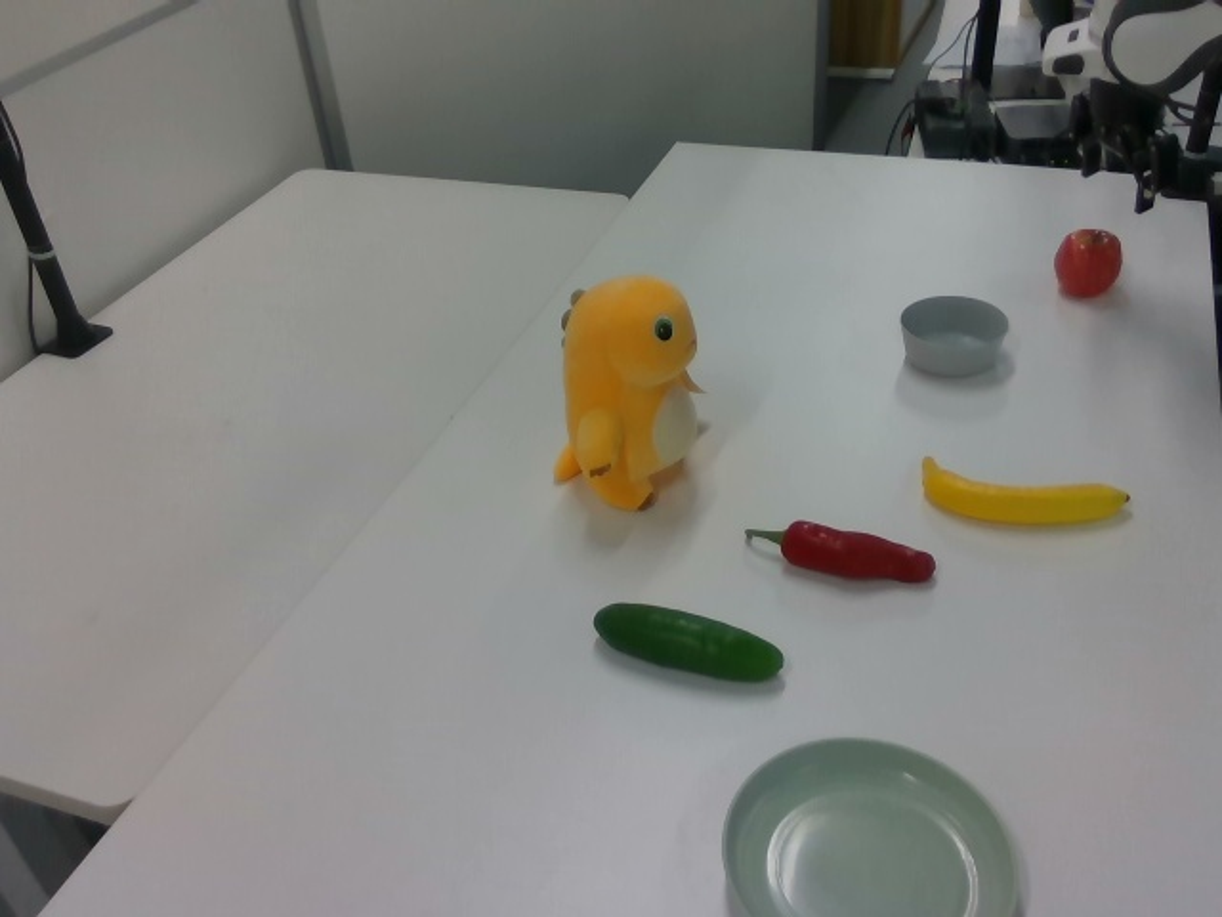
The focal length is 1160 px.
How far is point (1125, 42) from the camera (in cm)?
108.4
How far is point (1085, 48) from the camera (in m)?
1.220
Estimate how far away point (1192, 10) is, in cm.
103.0
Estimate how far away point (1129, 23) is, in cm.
107.6
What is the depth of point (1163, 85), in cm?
109.1
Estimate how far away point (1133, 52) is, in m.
1.082
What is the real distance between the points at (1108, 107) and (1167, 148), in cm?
7.6
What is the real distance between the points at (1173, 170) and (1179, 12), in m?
0.273
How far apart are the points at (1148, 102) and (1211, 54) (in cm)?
20.0
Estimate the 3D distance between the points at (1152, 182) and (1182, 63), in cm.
24.1
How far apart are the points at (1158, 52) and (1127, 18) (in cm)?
4.4
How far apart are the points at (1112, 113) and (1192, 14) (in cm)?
23.2
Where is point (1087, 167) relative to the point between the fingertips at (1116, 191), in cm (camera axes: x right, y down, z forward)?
-2.6, -3.4, 1.8
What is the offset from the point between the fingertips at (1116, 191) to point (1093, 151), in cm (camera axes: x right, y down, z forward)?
-2.4, -4.9, 0.6
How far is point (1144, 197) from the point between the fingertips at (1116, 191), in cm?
5.6
